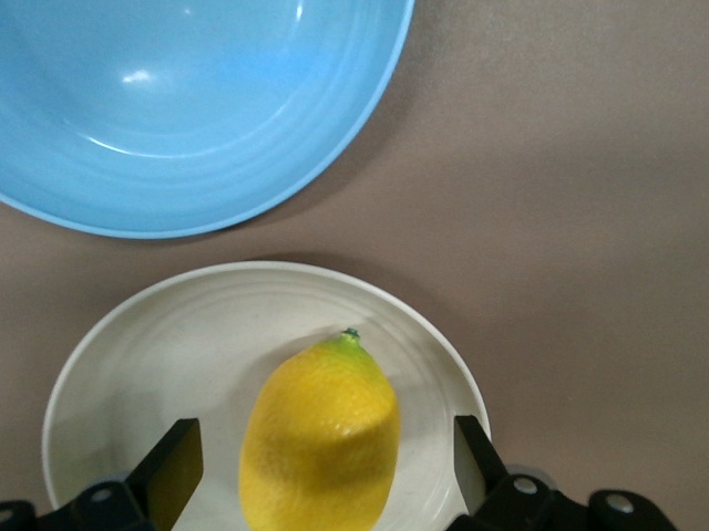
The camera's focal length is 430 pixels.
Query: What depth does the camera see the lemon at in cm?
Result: approx. 14.9 centimeters
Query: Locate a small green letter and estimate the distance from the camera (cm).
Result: No small green letter in view, so I can't say.
